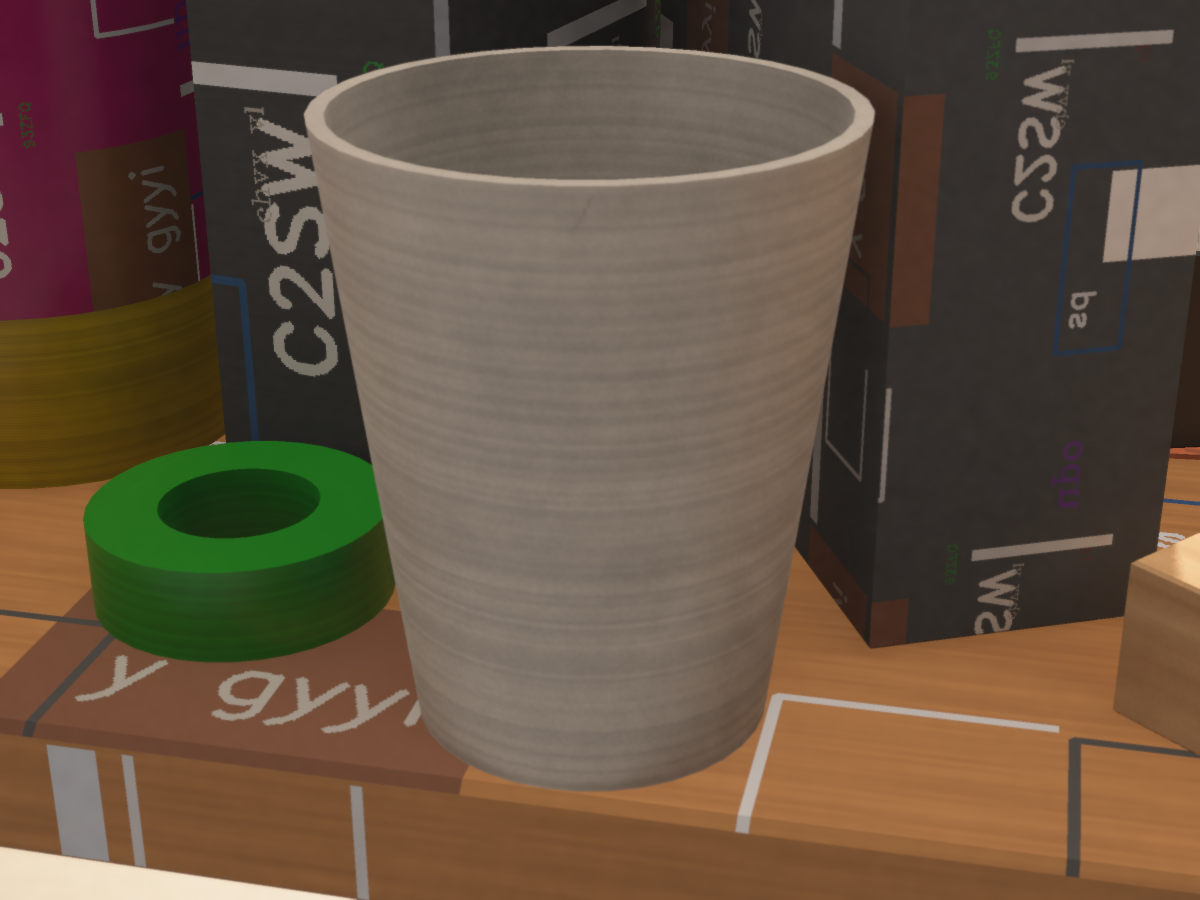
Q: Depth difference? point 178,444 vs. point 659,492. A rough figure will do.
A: 15cm.
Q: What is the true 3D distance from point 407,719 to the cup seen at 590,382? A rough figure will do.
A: 9cm.
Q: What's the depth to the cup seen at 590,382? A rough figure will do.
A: 28cm.
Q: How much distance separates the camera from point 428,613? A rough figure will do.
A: 31cm.
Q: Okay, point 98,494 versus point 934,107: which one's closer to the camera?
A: Point 934,107.
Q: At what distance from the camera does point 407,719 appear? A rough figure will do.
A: 34cm.
